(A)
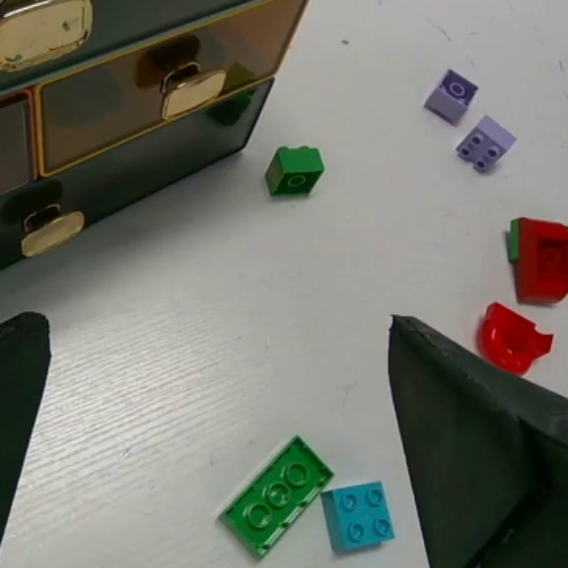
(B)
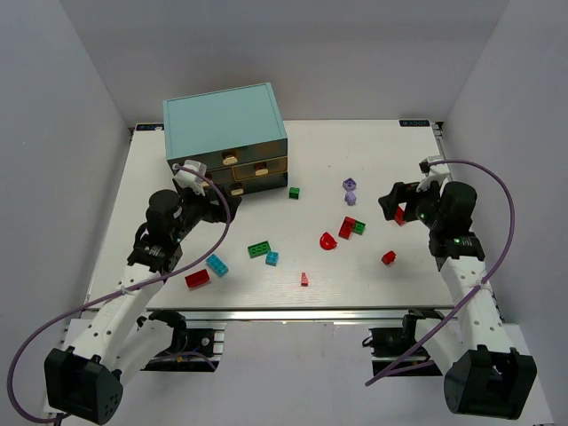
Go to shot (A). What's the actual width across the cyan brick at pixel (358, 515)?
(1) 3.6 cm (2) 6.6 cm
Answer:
1
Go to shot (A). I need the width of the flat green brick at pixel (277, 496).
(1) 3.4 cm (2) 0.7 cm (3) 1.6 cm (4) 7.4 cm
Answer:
1
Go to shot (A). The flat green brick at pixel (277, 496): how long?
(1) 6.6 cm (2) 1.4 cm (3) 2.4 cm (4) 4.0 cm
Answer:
1
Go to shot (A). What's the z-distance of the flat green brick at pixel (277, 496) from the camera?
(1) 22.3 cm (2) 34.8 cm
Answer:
2
